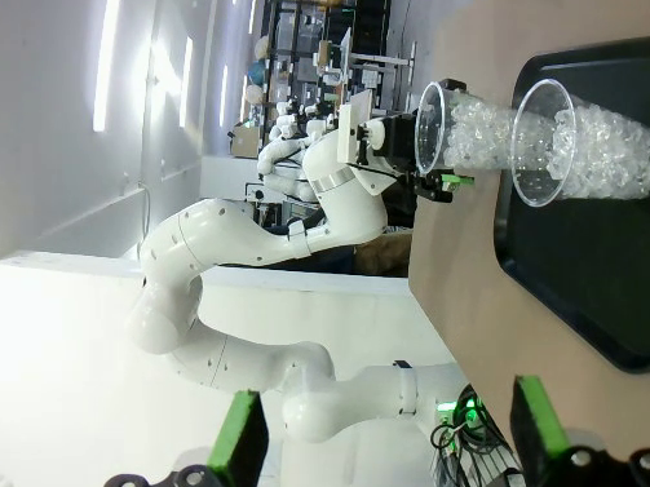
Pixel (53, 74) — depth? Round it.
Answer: It's roughly 2.40 m from the lens.
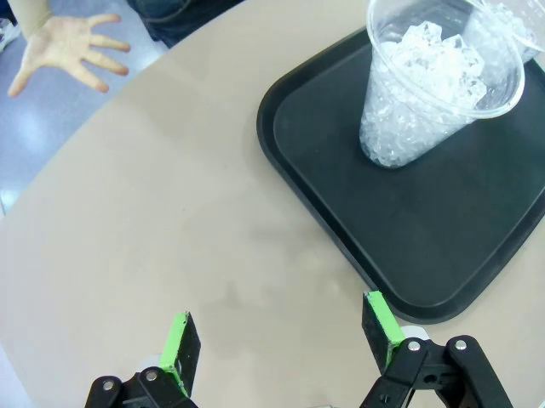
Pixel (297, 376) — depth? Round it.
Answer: It's roughly 0.24 m from the lens.
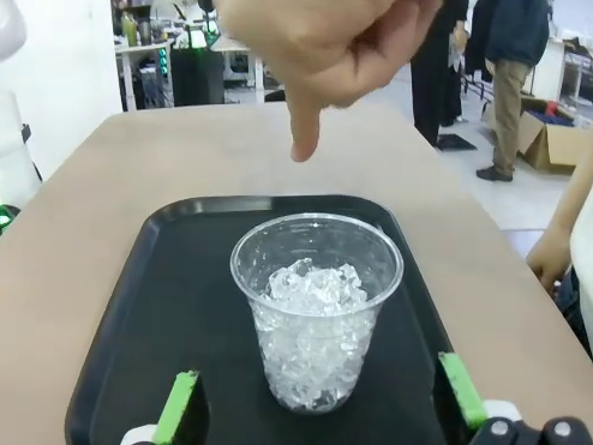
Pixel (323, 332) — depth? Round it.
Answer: It's roughly 0.21 m from the lens.
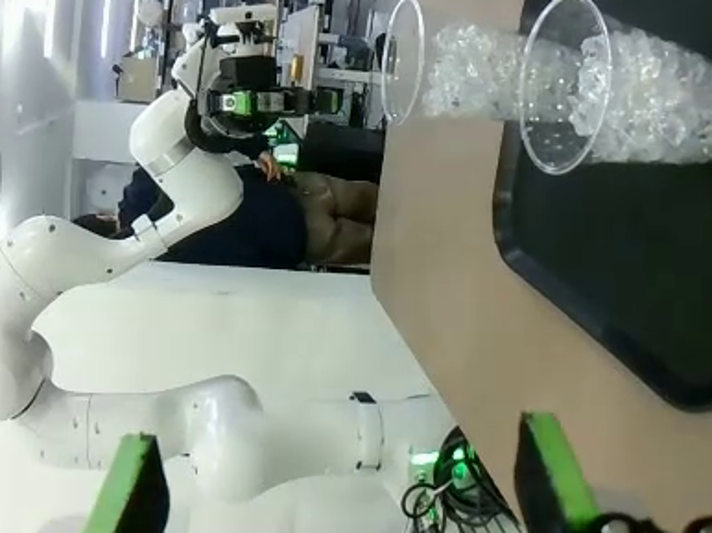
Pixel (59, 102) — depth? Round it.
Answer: It's roughly 4.72 m from the lens.
